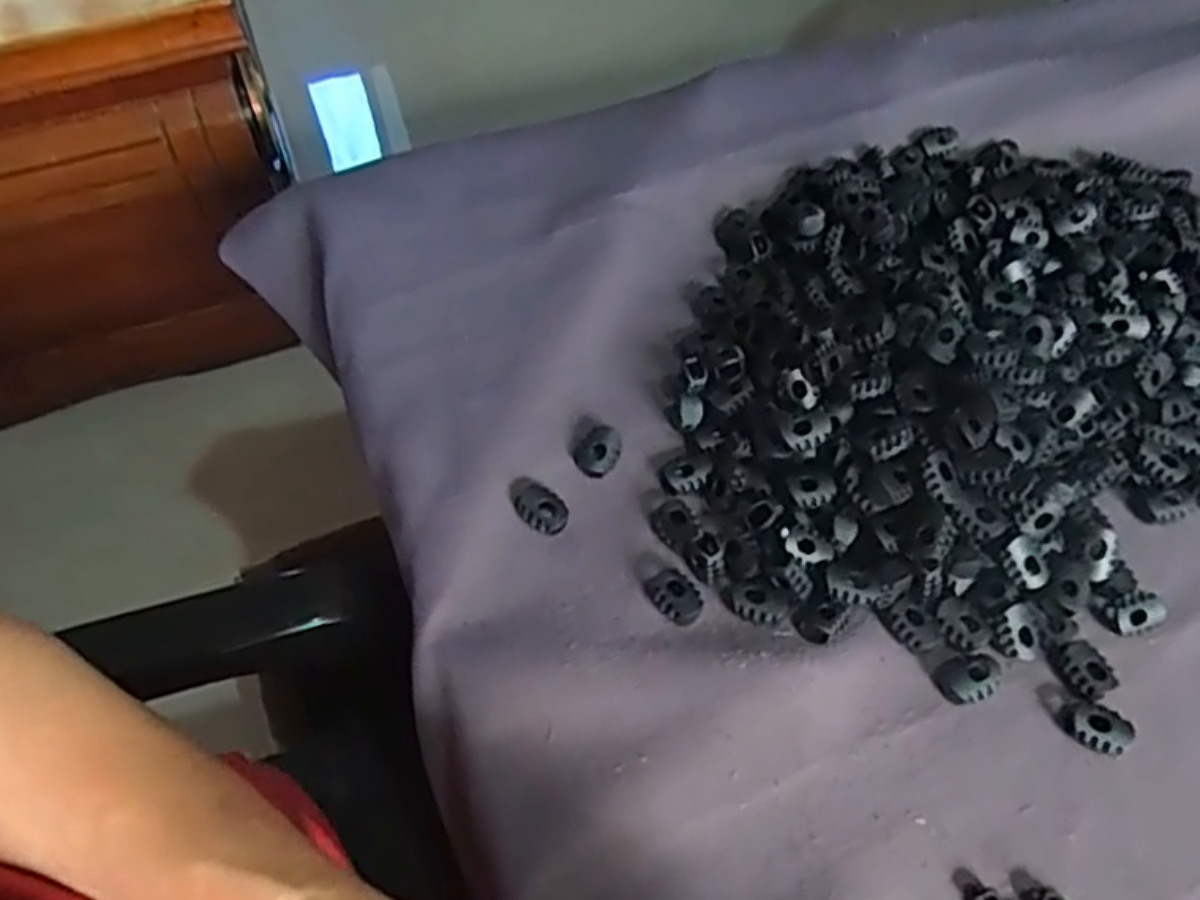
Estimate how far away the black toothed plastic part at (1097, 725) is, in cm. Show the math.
Endpoints: (1061, 708), (1130, 744)
Actual size ≈ 2.9 cm
Apparent size = sqrt((1130 - 1061)^2 + (744 - 708)^2) = 78 px
Focal length ≈ 920 px
Depth = focal length * actual size / apparent size = 920 * 2.9 / 78 = 34.2 cm
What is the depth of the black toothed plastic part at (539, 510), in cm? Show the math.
Endpoints: (510, 488), (566, 526)
Actual size ≈ 2.8 cm
Apparent size = sqrt((566 - 510)^2 + (526 - 488)^2) = 68 px
Depth = focal length * actual size / apparent size = 920 * 2.8 / 68 = 37.9 cm
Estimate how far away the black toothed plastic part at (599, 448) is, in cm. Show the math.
Endpoints: (579, 470), (617, 432)
Actual size ≈ 2.3 cm
Apparent size = sqrt((617 - 579)^2 + (470 - 432)^2) = 54 px
Depth = focal length * actual size / apparent size = 920 * 2.3 / 54 = 39.2 cm
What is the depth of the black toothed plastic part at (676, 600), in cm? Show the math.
Endpoints: (651, 575), (696, 620)
Actual size ≈ 2.5 cm
Apparent size = sqrt((696 - 651)^2 + (620 - 575)^2) = 64 px
Depth = focal length * actual size / apparent size = 920 * 2.5 / 64 = 35.9 cm
